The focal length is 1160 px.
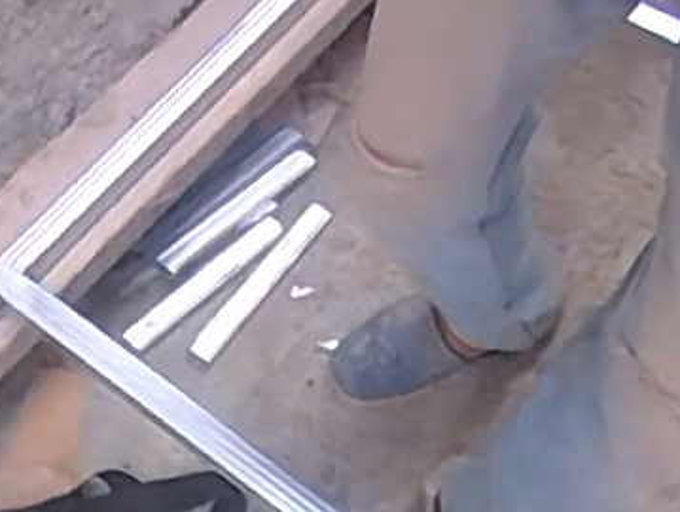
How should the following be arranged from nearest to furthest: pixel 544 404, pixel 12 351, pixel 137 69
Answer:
pixel 544 404 < pixel 12 351 < pixel 137 69

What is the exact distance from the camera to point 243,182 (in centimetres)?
133.6

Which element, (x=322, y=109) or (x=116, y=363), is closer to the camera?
(x=116, y=363)

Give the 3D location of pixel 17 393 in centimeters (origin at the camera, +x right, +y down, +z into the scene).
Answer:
(-33.0, 14.1, 116.8)

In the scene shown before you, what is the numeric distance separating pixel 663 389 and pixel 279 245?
639 mm

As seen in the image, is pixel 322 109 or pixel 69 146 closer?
pixel 69 146

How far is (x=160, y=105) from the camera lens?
113.9cm

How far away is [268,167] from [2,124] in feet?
1.109

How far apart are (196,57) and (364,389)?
39.3 centimetres

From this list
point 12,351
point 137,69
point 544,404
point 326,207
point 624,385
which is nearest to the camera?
point 624,385

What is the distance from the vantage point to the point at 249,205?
52.24 inches

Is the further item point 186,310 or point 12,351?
point 186,310

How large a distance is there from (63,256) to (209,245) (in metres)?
0.257

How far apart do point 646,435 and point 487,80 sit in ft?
0.851

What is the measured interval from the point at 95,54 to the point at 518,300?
497 millimetres

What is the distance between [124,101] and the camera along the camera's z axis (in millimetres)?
1163

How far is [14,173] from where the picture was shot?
1137 millimetres

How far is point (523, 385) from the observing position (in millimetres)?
1286

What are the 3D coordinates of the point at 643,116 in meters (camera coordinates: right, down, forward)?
(0.378, -0.176, 1.483)

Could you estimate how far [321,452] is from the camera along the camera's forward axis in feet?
3.928

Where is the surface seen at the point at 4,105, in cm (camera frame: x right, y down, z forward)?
(-33.3, -14.9, 112.0)

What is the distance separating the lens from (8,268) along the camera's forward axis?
3.351 feet

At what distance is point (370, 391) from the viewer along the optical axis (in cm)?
124.4
